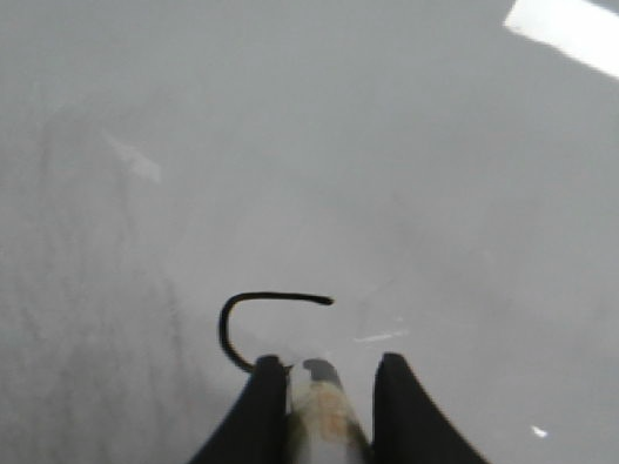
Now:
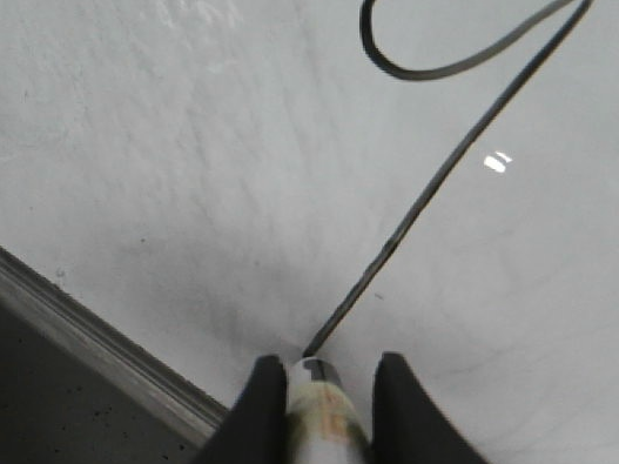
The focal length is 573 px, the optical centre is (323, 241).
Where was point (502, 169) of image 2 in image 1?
hidden
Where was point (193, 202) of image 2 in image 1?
[55, 452]
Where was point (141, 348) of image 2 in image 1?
out of view
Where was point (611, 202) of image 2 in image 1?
out of view
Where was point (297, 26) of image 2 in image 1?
[170, 312]
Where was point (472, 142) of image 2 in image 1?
hidden
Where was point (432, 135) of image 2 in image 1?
hidden
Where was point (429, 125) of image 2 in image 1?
hidden
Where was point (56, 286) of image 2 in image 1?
out of view
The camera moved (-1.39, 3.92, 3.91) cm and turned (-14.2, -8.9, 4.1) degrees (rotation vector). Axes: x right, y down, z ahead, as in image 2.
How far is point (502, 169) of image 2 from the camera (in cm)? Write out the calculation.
Same point in image 1: hidden, so can't triangulate
Depth by eye ≈ 15.8 cm
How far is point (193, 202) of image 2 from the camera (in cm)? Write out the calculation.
Same point in image 1: (55, 452)
Lens distortion: small
Without the rotation = (55, 452) rotated by (14.2, 8.9, -4.1) degrees = (178, 308)
Parallax in y = 308 − 202 = 106 px
Pixels from centre = 308 − 241 = 67 px
Depth = (focal length × move down − pixels from centre × move ahead) / parallax = (573 × 3.92 − 67 × 3.91) / 106 = (2246.16 − 261.97) / 106 = 1984.19 / 106 = 18.7 cm
